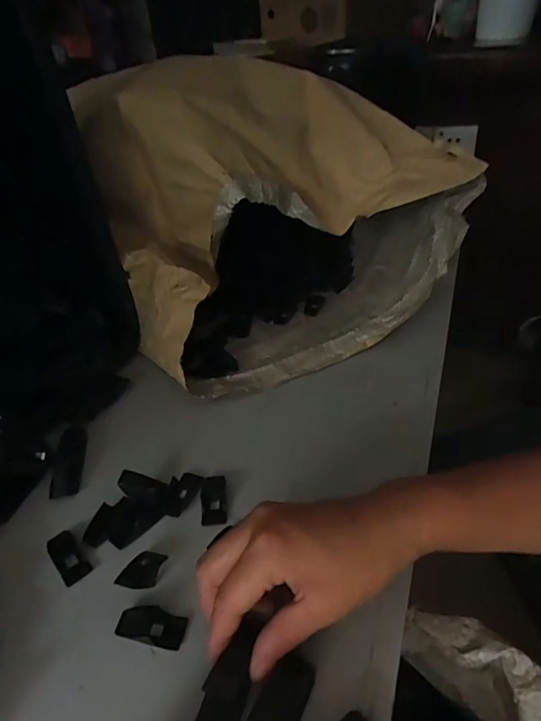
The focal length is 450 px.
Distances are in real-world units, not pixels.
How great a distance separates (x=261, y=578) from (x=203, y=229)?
33.5cm

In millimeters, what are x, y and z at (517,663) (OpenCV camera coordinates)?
(156, 191, 284)

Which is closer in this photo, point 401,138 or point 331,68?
point 401,138

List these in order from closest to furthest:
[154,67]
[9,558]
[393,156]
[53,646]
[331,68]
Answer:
[53,646] → [9,558] → [154,67] → [393,156] → [331,68]

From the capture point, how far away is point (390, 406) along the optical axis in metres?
0.418

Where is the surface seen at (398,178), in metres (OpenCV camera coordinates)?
(0.127, -0.181, 0.446)

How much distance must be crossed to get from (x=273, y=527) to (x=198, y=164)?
301 mm

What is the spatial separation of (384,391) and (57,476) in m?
0.294

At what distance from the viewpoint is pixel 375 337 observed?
1.574 feet

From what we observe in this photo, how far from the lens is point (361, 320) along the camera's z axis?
1.642 ft

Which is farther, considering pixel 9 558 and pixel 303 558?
pixel 9 558

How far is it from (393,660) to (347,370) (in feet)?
0.838

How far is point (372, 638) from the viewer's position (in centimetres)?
27.0

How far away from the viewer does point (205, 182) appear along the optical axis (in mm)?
388

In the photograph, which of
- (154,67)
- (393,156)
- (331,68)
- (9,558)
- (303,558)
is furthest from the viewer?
(331,68)

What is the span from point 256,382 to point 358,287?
0.201 metres

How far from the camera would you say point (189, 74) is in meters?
0.429

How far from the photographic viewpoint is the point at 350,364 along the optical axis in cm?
46.3

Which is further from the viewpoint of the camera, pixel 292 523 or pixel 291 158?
pixel 291 158

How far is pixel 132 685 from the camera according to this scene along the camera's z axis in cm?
25.4

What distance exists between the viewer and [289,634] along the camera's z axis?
9.32 inches

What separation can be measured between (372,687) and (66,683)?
0.174m

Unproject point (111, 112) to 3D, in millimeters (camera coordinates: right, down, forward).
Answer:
(-148, -230, 418)
